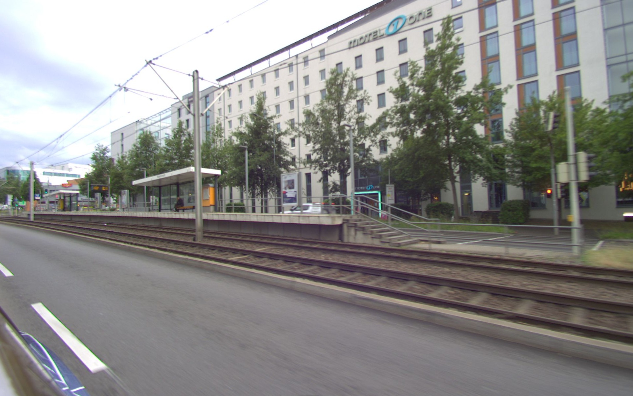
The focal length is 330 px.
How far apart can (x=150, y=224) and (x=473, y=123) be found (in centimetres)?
2518

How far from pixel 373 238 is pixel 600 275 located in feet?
22.6

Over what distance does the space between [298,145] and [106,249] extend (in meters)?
37.1

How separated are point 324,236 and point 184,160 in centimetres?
4520

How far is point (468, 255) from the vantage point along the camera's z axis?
9.33 m

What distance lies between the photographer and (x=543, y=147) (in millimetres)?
23426

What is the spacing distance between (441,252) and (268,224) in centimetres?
963

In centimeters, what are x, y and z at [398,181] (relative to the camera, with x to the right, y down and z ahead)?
(826, -139, 3118)

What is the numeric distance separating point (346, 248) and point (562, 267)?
6.24m

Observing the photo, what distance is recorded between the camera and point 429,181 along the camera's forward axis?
25532 mm

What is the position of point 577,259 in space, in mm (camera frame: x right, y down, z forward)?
(7208, 1656, 8905)

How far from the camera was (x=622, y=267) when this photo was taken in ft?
25.7

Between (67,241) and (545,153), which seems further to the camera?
(545,153)

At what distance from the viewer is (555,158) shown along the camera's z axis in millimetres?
23152

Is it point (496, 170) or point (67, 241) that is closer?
point (67, 241)

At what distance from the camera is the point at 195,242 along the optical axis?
14176mm

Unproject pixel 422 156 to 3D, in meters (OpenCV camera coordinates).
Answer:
(7.68, -2.70, 22.85)

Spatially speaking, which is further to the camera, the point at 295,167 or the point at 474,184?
the point at 295,167

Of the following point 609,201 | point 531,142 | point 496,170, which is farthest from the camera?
point 609,201

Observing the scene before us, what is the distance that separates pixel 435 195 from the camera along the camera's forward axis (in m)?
32.6

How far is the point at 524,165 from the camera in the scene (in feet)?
85.8

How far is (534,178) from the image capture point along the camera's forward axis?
77.9 feet

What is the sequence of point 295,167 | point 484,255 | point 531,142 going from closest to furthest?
point 484,255, point 531,142, point 295,167
